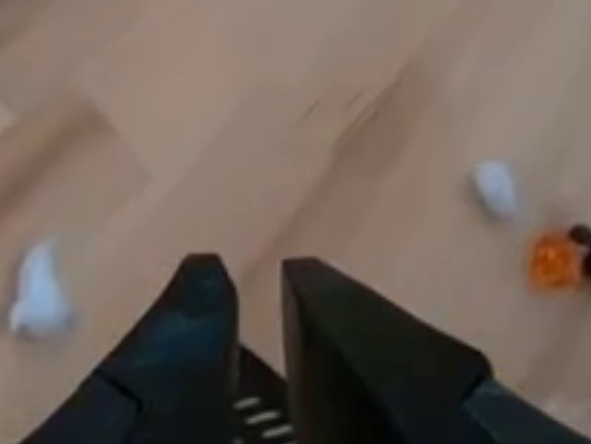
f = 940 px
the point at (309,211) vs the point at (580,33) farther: point at (580,33)
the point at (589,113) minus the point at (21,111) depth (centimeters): 19
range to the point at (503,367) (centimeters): 40
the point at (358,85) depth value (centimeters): 39
